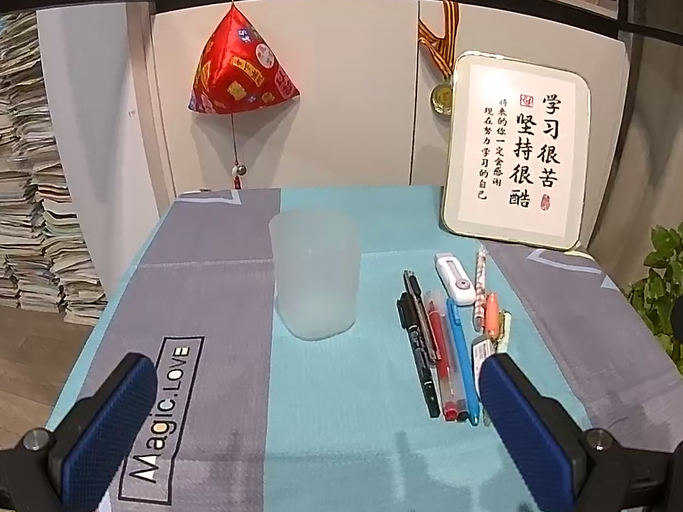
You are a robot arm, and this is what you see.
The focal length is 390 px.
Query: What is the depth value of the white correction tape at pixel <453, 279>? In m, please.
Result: In camera coordinates, the white correction tape at pixel <453, 279> has a depth of 0.377 m.
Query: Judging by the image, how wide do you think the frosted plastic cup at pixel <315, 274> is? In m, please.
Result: For the frosted plastic cup at pixel <315, 274>, the width is 0.070 m.
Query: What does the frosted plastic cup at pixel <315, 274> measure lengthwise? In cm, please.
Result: Along its longest axis, the frosted plastic cup at pixel <315, 274> measures 11.4 cm.
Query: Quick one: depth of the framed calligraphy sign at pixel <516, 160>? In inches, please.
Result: From the viewpoint of this photo, the framed calligraphy sign at pixel <516, 160> is 17.3 in away.
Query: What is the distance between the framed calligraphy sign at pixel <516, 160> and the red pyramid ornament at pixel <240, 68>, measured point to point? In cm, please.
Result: The framed calligraphy sign at pixel <516, 160> and the red pyramid ornament at pixel <240, 68> are 43.0 cm apart.
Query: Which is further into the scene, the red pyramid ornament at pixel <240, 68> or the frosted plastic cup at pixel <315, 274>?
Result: Between the red pyramid ornament at pixel <240, 68> and the frosted plastic cup at pixel <315, 274>, the greater distance from the camera belongs to the red pyramid ornament.
